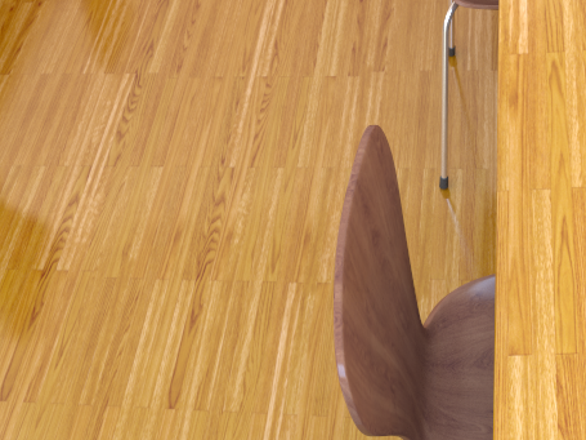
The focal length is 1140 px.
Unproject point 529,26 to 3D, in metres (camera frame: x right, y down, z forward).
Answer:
(0.32, -0.26, 1.53)

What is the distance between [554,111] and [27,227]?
1.29m

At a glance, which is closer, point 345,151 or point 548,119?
point 548,119

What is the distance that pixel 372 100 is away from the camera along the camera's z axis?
243 cm

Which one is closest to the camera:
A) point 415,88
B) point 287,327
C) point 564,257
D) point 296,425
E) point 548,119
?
point 564,257

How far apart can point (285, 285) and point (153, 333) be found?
0.82ft

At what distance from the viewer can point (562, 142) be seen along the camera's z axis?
136cm

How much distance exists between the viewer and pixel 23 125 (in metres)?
2.59

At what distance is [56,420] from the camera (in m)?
2.00

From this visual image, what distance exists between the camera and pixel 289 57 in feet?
8.48

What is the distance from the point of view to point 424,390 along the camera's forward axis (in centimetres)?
139

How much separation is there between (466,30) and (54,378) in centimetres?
117

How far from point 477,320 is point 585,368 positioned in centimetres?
36

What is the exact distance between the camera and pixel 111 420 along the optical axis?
198cm

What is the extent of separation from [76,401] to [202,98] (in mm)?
799

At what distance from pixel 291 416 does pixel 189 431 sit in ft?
0.57

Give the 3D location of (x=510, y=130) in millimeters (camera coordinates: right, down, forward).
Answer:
(268, -110, 1393)

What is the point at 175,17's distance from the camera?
2.78 m

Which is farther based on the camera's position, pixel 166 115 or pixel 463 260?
pixel 166 115

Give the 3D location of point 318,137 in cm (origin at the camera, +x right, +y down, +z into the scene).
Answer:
(5, -17, 238)

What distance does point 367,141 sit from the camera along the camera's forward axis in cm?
130

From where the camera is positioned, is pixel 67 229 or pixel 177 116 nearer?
pixel 67 229

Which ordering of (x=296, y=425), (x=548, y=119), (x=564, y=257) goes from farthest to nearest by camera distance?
(x=296, y=425), (x=548, y=119), (x=564, y=257)
